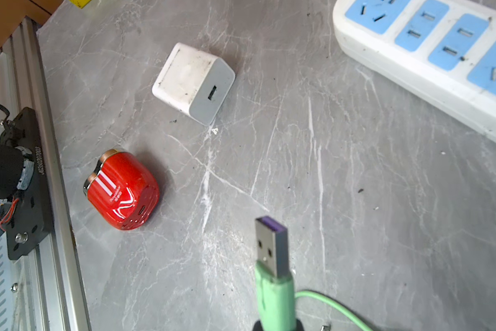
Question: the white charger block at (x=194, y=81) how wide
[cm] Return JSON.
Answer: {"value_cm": 6.2}

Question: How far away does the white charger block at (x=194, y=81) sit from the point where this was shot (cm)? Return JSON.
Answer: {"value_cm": 24.1}

